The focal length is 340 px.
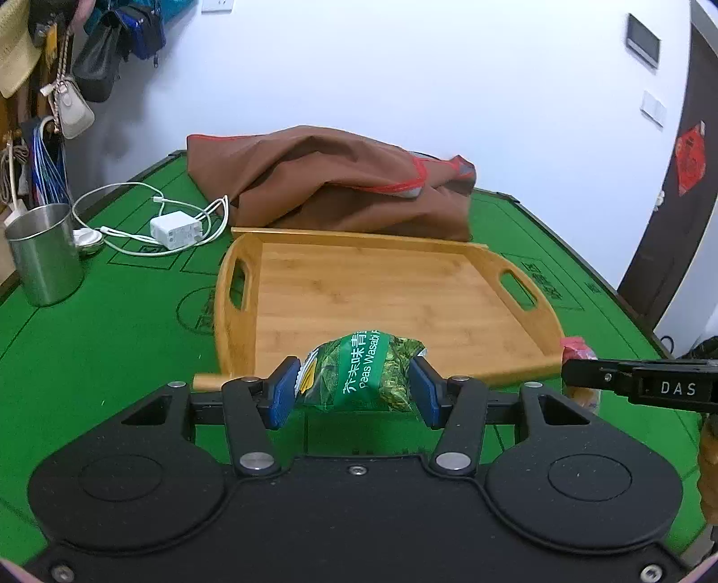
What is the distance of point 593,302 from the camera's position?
0.47 metres

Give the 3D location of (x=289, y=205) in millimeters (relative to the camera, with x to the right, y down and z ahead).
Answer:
(-85, -98, 407)

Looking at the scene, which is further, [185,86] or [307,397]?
[185,86]

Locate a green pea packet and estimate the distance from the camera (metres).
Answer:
[360,375], 0.140 metres

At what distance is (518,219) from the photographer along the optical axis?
2.516 feet

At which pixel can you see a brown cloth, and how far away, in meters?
(328, 179), 0.390 meters

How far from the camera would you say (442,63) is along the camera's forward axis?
2.366ft

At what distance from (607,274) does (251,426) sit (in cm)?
152.6

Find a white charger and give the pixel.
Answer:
(175,228)

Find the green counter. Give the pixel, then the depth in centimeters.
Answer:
(112, 350), 23.9 centimeters

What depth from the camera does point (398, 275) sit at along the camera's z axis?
0.41 metres

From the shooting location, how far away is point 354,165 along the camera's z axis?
45.4 centimetres

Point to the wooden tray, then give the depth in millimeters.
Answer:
[233, 315], 267 millimeters

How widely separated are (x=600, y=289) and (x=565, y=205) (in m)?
0.57

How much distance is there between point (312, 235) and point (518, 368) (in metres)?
0.29

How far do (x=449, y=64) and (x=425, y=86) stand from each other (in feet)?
0.31

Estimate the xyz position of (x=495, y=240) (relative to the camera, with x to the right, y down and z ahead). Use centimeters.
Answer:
(26.5, -8.2, 60.2)

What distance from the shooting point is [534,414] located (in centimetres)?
7.4

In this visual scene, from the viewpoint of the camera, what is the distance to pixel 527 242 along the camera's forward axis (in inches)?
25.06

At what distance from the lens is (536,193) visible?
0.94 metres

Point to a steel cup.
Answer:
(45, 254)

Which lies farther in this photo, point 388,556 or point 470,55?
point 470,55

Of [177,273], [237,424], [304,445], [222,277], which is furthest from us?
[177,273]
